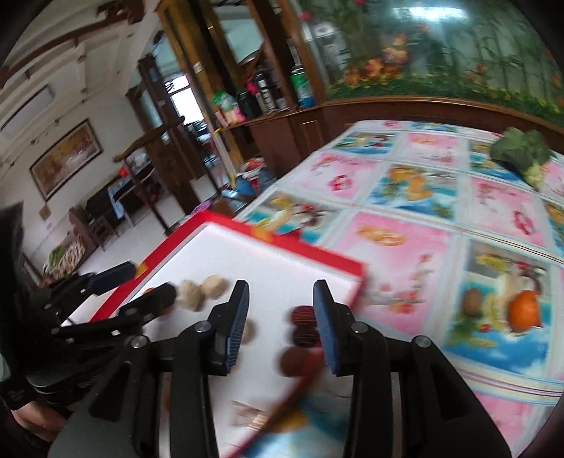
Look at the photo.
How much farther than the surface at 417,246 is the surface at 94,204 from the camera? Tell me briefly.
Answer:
About 279.7cm.
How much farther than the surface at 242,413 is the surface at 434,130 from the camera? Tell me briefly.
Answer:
About 25.2cm.
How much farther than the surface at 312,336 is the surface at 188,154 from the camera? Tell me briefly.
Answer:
About 308.0cm.
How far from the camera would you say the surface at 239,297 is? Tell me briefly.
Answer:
10.1cm from the camera.
